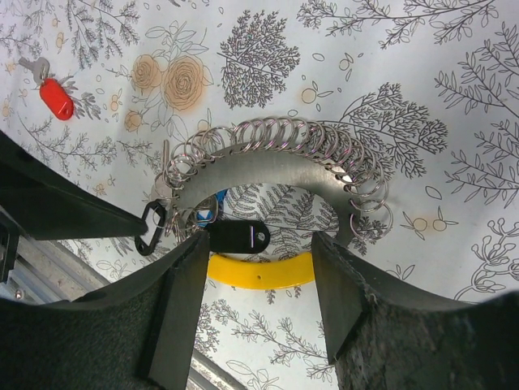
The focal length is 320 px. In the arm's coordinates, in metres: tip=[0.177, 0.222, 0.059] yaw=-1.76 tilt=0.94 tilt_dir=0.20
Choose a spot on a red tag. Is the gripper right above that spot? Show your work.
Red tag: at (53, 93)
Where the gripper would land: (301, 226)
Offset right in the image ≈ -0.242 m
Offset up in the image ≈ 0.112 m
Image right, in the arm's axes = (cos(yaw), sin(yaw)) = (cos(-1.76), sin(-1.76)) = (-0.188, -0.982)
Image up, in the arm's axes = (-sin(yaw), cos(yaw)) = (0.982, -0.188)
Move = offset right * image right + offset up * image up = -0.242 * (-0.188, -0.982) + 0.112 * (0.982, -0.188) = (0.155, 0.217) m
Goal = tip + move = (0.177, 0.222) + (0.155, 0.217) = (0.332, 0.439) m
Distance to move = sqrt(0.155^2 + 0.217^2) = 0.267 m
Lined up (within 0.02 m)? 0.267 >= 0.02, so no
